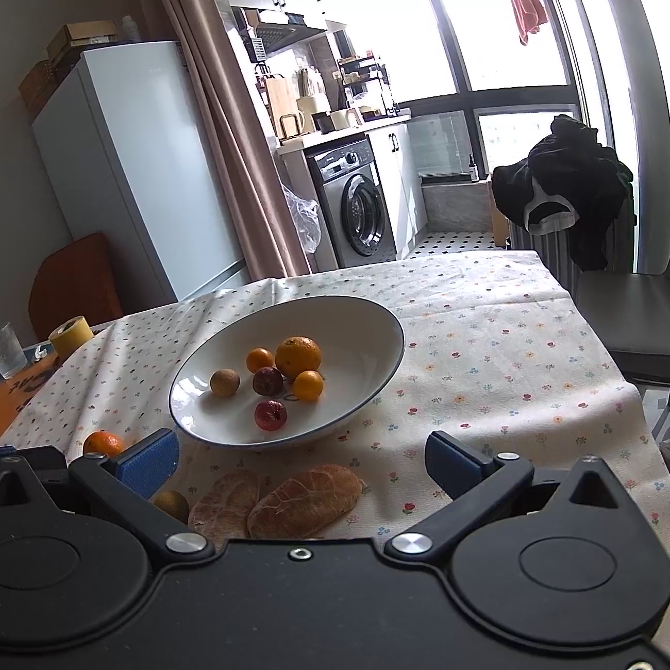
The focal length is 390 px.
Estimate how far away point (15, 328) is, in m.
1.157
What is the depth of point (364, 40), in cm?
220.5
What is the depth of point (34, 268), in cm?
119.6
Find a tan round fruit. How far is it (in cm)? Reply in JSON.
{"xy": [224, 382], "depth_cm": 34.6}
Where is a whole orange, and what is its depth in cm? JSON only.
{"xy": [299, 354], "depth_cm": 33.1}
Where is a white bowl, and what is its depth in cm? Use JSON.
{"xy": [359, 336], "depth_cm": 35.2}
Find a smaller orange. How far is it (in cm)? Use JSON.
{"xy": [307, 385], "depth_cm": 30.8}
